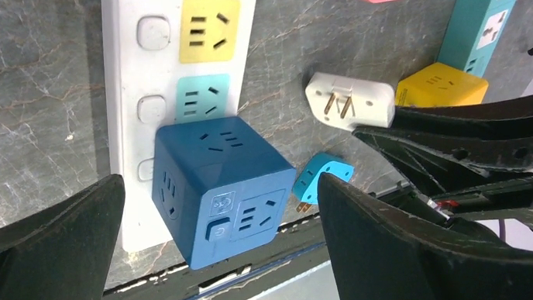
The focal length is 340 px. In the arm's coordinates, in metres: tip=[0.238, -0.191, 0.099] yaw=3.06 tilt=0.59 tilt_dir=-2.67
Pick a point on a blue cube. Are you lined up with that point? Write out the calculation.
Blue cube: pixel (224, 176)
Going straight down, the gripper lands at: (181, 137)
Error right in the picture ≈ 0.008 m
Error up in the picture ≈ -0.007 m
Picture right, in the arm's axes = (cos(yaw), sin(yaw)) = (cos(3.06), sin(3.06)) = (-0.997, 0.082)
Picture up, in the arm's axes = (-sin(yaw), cos(yaw)) = (-0.082, -0.997)
Move = error right × picture right + error up × picture up = 0.008 × (-0.997, 0.082) + (-0.007) × (-0.082, -0.997) = (-0.007, 0.008) m
Goal = tip + move = (0.238, -0.191) + (-0.007, 0.008) = (0.231, -0.183) m
Length of the move = √((-0.007)² + 0.008²) = 0.011 m
Lined up (within 0.02 m)? 0.011 < 0.02, so yes
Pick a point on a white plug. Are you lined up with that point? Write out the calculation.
White plug: pixel (352, 102)
Going straight down, the gripper lands at: (181, 137)
Error right in the picture ≈ 0.144 m
Error up in the picture ≈ -0.021 m, after correcting for the viewing angle (in raw pixels, the point is above the landing spot)
Picture right, in the arm's axes = (cos(yaw), sin(yaw)) = (cos(3.06), sin(3.06)) = (-0.997, 0.082)
Picture up, in the arm's axes = (-sin(yaw), cos(yaw)) = (-0.082, -0.997)
Move = error right × picture right + error up × picture up = 0.144 × (-0.997, 0.082) + (-0.021) × (-0.082, -0.997) = (-0.142, 0.033) m
Goal = tip + move = (0.238, -0.191) + (-0.142, 0.033) = (0.096, -0.158) m
Length of the move = √((-0.142)² + 0.033²) = 0.146 m
Lined up (within 0.02 m)? 0.146 ≥ 0.02, so no
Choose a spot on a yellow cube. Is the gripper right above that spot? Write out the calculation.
Yellow cube: pixel (441, 87)
Going straight down, the gripper lands at: (181, 137)
Error right in the picture ≈ 0.286 m
Error up in the picture ≈ -0.044 m, after correcting for the viewing angle (in raw pixels, the point is above the landing spot)
Picture right, in the arm's axes = (cos(yaw), sin(yaw)) = (cos(3.06), sin(3.06)) = (-0.997, 0.082)
Picture up, in the arm's axes = (-sin(yaw), cos(yaw)) = (-0.082, -0.997)
Move = error right × picture right + error up × picture up = 0.286 × (-0.997, 0.082) + (-0.044) × (-0.082, -0.997) = (-0.282, 0.067) m
Goal = tip + move = (0.238, -0.191) + (-0.282, 0.067) = (-0.044, -0.124) m
Length of the move = √((-0.282)² + 0.067²) = 0.290 m
Lined up (within 0.02 m)? 0.290 ≥ 0.02, so no
